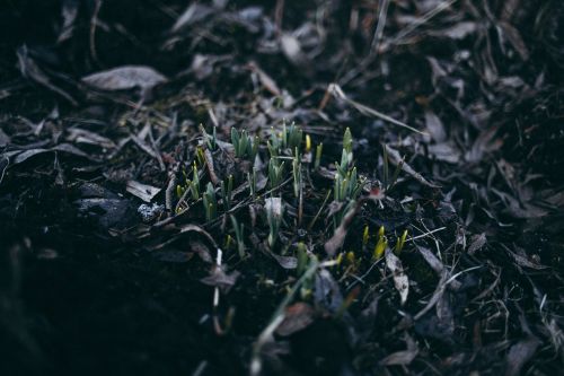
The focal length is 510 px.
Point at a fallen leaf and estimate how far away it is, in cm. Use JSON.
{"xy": [125, 78], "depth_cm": 55.8}
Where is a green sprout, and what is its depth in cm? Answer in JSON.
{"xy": [273, 218], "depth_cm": 40.1}
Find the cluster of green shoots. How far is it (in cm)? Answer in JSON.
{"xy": [278, 177], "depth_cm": 42.8}
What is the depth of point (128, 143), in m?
0.508
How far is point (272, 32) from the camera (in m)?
0.625
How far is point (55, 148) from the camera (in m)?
0.471
